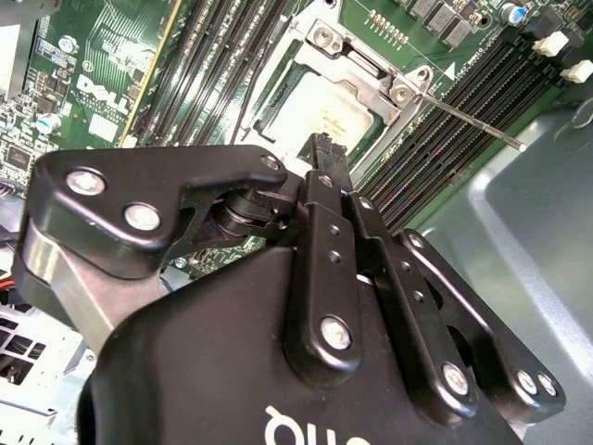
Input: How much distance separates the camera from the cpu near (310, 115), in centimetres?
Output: I'd say 18.5 cm.
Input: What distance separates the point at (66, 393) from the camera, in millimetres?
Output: Roughly 207 mm.
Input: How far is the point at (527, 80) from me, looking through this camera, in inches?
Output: 6.9 in from the camera.
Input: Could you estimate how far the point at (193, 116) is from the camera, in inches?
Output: Looks like 7.5 in.
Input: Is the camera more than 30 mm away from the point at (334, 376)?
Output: yes
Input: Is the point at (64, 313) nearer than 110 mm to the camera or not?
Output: yes
